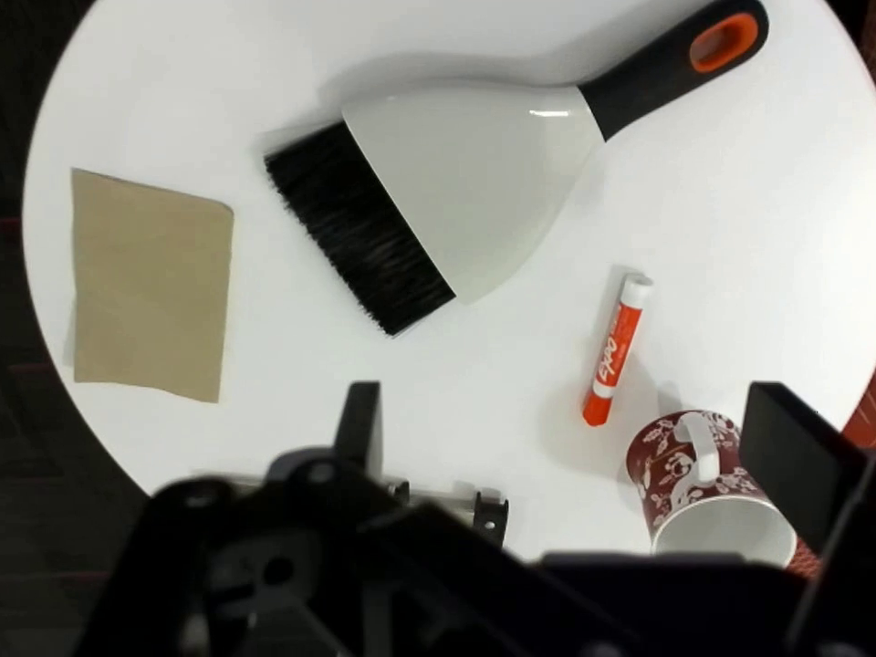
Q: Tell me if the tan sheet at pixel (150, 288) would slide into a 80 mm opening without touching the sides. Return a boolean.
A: False
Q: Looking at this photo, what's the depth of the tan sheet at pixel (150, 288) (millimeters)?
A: Approx. 472 mm
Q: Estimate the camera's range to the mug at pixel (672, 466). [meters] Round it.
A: Approx. 0.46 m
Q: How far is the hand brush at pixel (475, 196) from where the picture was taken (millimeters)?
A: Approx. 395 mm
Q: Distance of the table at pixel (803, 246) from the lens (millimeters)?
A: Approx. 433 mm
